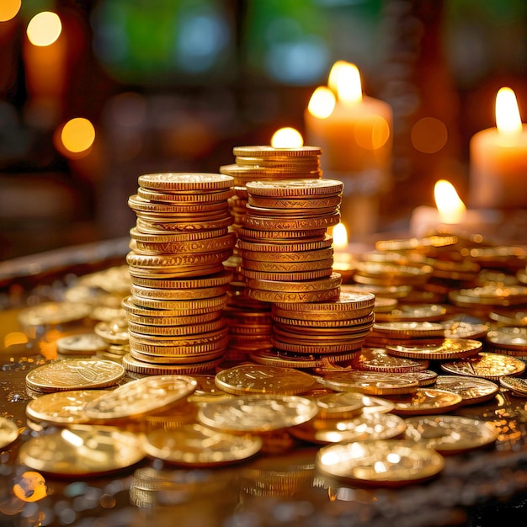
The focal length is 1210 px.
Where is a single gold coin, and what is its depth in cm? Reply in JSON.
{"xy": [380, 461], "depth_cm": 25.0}
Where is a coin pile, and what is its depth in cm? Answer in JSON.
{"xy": [178, 274], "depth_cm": 29.5}
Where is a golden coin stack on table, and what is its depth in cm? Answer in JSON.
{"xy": [245, 173], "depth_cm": 31.8}
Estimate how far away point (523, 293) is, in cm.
34.5
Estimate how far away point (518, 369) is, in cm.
29.9
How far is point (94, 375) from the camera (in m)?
0.293
